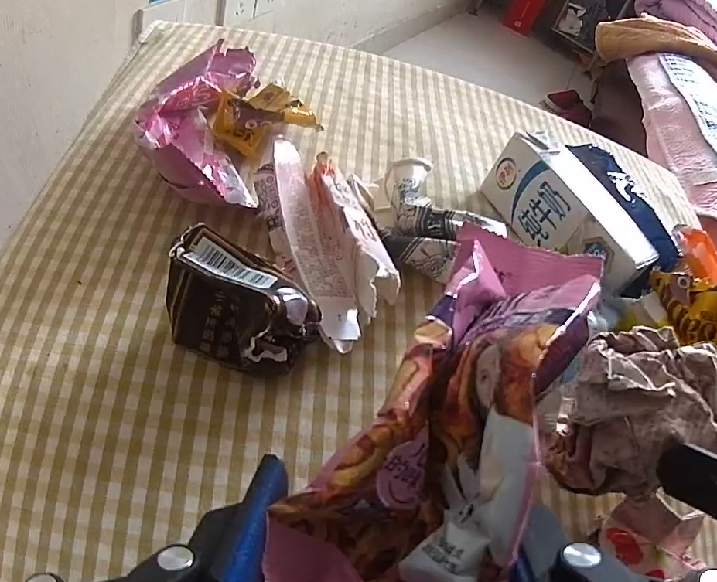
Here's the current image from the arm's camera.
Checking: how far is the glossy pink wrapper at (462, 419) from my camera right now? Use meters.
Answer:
0.093 m
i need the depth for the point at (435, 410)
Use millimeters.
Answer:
100 mm
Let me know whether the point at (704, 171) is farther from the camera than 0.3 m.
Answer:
yes
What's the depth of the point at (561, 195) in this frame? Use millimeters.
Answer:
256 mm
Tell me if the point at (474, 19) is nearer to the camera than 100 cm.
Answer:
no
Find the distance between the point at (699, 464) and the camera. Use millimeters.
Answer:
112 mm
